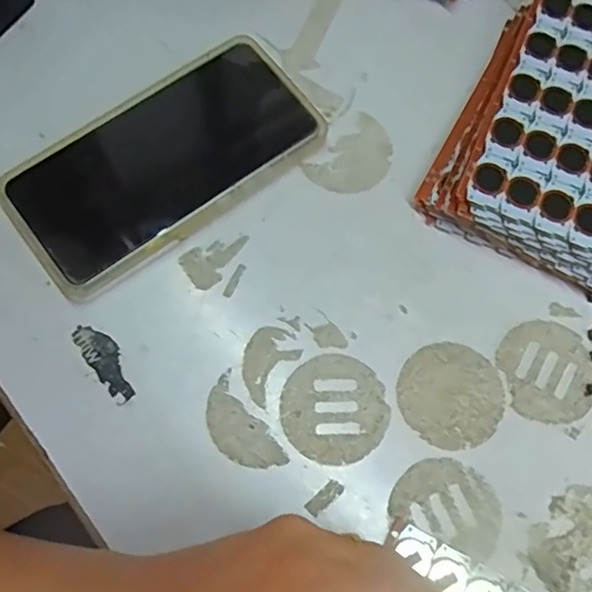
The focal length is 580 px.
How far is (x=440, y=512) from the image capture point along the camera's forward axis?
0.273 metres

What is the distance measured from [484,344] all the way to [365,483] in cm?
9.7

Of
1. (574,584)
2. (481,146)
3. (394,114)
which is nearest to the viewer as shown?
(574,584)

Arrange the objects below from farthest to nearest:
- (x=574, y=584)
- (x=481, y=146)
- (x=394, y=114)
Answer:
(x=394, y=114)
(x=481, y=146)
(x=574, y=584)

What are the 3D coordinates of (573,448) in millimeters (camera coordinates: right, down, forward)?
(139, 77, 285)

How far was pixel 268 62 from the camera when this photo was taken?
1.118 ft

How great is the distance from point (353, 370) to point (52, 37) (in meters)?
0.289

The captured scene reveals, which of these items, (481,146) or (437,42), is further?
(437,42)

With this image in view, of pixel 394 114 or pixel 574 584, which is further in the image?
pixel 394 114

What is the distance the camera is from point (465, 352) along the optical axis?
0.300m

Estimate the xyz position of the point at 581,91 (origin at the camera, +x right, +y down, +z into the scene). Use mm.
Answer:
(155, -110, 321)

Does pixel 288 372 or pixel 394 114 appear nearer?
pixel 288 372

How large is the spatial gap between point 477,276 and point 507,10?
181 millimetres

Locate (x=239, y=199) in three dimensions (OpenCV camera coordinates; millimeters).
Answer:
(-31, -52, 316)

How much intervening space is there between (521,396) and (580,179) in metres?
0.116

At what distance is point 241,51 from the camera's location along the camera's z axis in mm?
341

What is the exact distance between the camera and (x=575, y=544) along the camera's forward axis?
0.882 ft

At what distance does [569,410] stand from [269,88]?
0.238 metres

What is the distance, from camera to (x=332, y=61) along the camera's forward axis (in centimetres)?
35.6

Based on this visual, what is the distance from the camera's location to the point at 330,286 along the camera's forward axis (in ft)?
1.020

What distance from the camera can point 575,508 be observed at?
0.275 metres

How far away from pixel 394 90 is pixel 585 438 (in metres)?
0.222

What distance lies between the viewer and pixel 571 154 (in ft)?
1.012
